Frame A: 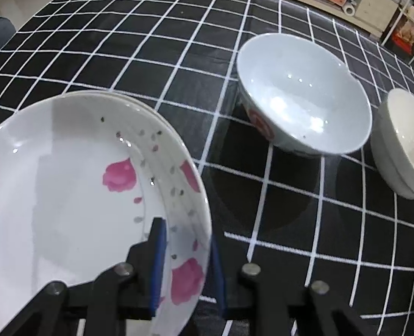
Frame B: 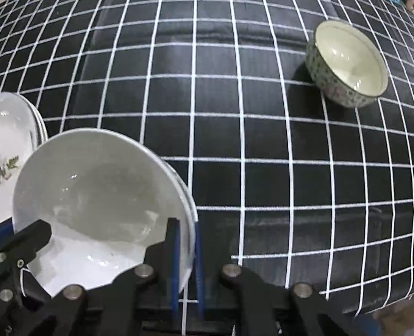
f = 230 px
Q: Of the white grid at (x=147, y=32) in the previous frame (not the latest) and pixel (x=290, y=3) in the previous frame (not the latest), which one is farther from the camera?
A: It would be pixel (x=290, y=3) in the previous frame (not the latest).
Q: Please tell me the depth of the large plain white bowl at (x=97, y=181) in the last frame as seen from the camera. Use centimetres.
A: The camera is 15.1 centimetres from the large plain white bowl at (x=97, y=181) in the last frame.
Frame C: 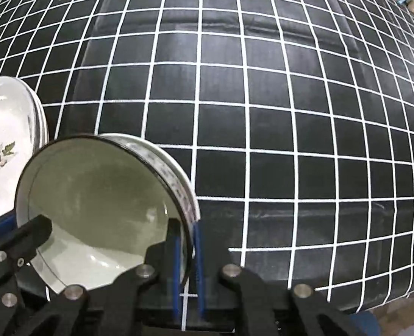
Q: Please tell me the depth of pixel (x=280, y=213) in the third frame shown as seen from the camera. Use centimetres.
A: About 21.6 centimetres.
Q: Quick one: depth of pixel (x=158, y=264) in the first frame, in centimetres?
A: It's about 8.4 centimetres away.
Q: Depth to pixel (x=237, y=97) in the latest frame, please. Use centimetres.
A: It's 23.4 centimetres away.
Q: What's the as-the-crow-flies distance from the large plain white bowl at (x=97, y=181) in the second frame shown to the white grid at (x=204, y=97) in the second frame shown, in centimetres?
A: Close to 14.7 centimetres.
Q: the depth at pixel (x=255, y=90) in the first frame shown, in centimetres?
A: Roughly 18.3 centimetres from the viewpoint.
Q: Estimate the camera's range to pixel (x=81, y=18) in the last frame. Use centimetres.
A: 24.5 centimetres, roughly.
